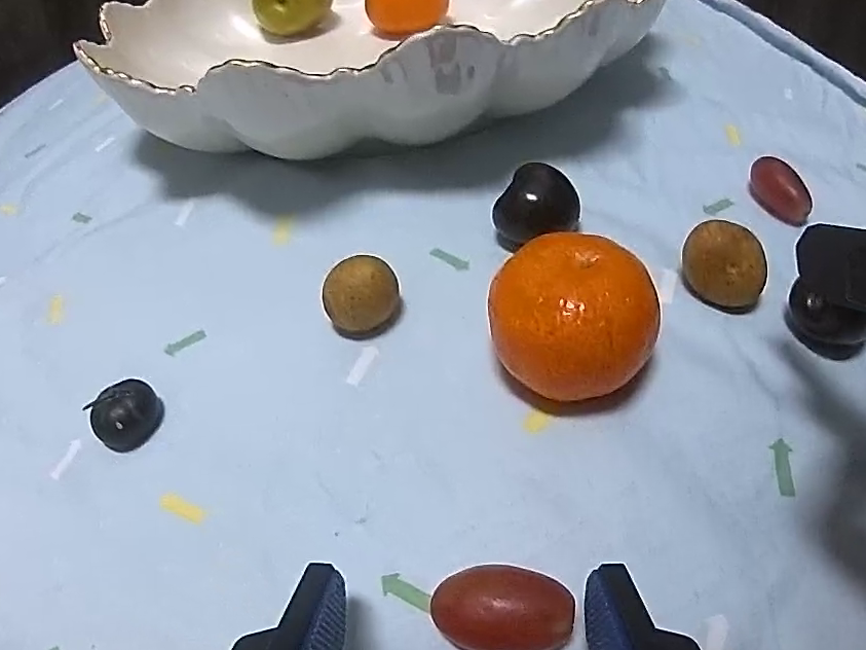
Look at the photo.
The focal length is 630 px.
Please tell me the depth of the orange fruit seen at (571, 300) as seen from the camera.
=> 5.6 inches.
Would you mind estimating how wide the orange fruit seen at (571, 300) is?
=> 1.6 inches.
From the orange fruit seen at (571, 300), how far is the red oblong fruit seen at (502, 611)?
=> 2.8 inches.
